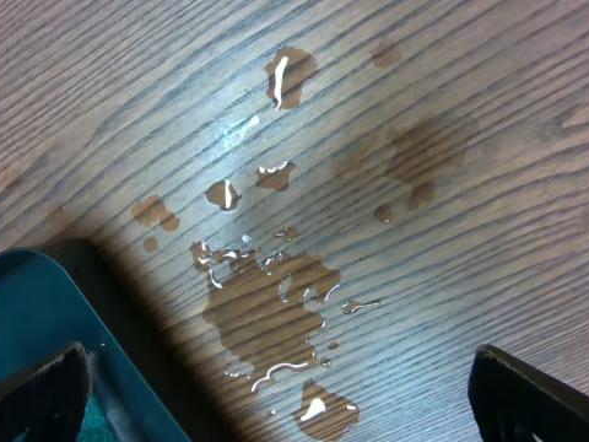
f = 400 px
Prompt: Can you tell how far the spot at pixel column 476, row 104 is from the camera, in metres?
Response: 0.198 m.

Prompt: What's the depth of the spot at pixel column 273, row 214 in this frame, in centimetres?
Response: 21.4 cm.

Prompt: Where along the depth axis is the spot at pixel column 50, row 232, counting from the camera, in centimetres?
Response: 22.1 cm.

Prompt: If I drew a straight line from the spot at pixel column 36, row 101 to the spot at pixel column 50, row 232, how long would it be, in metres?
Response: 0.072 m.

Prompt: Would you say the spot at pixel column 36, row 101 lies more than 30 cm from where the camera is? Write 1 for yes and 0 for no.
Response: 0

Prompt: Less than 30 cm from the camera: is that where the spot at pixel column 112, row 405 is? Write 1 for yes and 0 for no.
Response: 1

